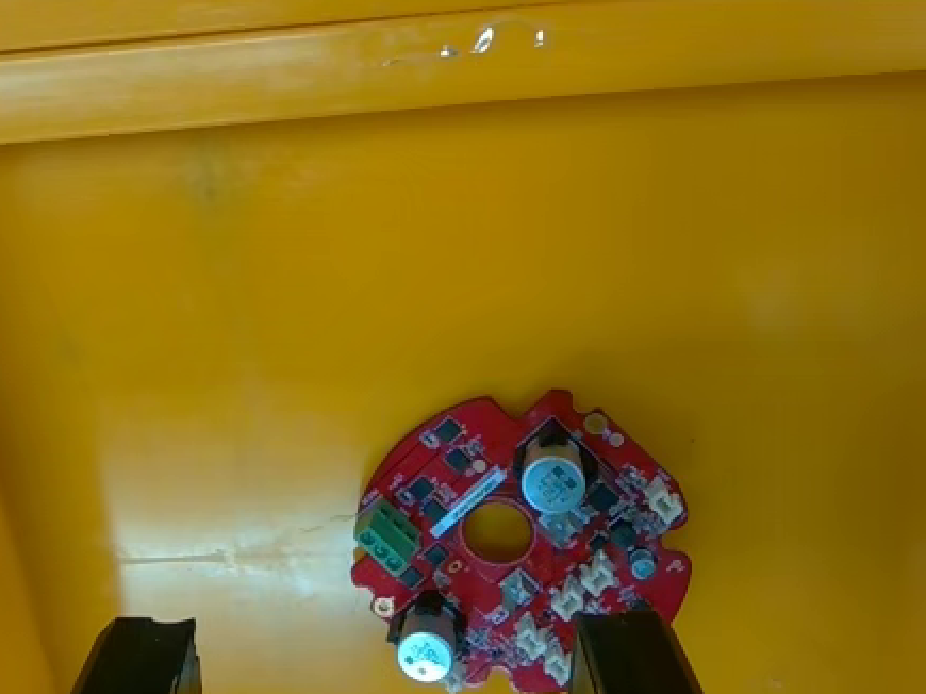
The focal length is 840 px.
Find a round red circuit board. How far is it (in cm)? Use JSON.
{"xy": [518, 569], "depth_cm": 23.5}
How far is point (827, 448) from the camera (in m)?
0.23
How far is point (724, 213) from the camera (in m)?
0.21
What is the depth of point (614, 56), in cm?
13.7
